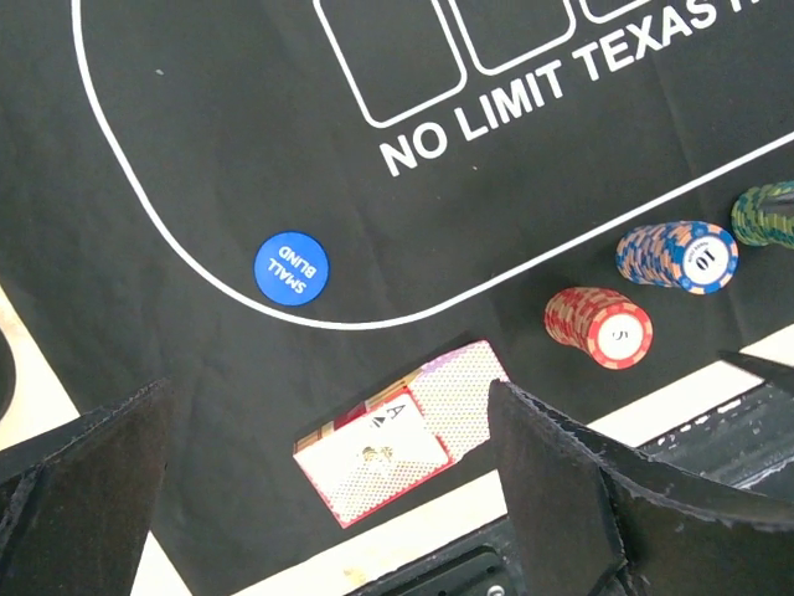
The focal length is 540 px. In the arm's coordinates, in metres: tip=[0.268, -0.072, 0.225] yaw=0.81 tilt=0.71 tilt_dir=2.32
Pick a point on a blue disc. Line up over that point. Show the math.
Blue disc: at (290, 267)
Where the gripper would land: (327, 296)
Offset right in the picture ≈ -0.024 m
Offset up in the picture ≈ 0.020 m
Picture right, in the arm's axes = (cos(yaw), sin(yaw)) = (cos(0.81), sin(0.81)) = (0.689, 0.724)
Picture up, in the arm's axes = (-sin(yaw), cos(yaw)) = (-0.724, 0.689)
Move = offset right · picture right + offset up · picture up = -0.024 · (0.689, 0.724) + 0.020 · (-0.724, 0.689) = (-0.031, -0.004) m
Target = tip + move = (0.268, -0.072) + (-0.031, -0.004) = (0.237, -0.076) m
Length of the move = √((-0.031)² + (-0.004)²) = 0.031 m
Lined up already (within 0.02 m)? 0.031 ≥ 0.02, so no
